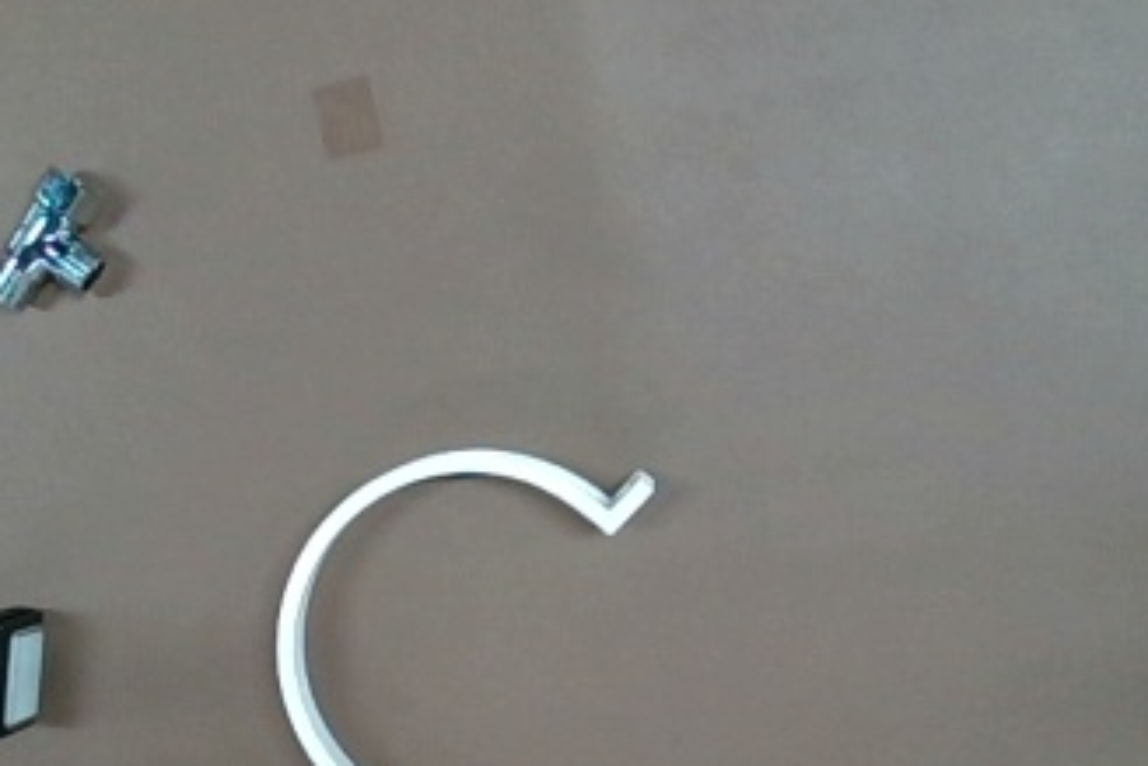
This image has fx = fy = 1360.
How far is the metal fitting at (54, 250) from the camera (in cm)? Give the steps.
Real size ≈ 3.9 cm
Edges: (14, 228), (100, 275)
Size in the image = √((100 - 14)² + (275 - 228)²) = 98 px
Depth = focal length × real size / size in the image = 1360 × 3.9 / 98 = 54.1 cm
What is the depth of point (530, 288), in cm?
55.4
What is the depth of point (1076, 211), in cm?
54.6
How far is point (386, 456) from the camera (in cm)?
56.2
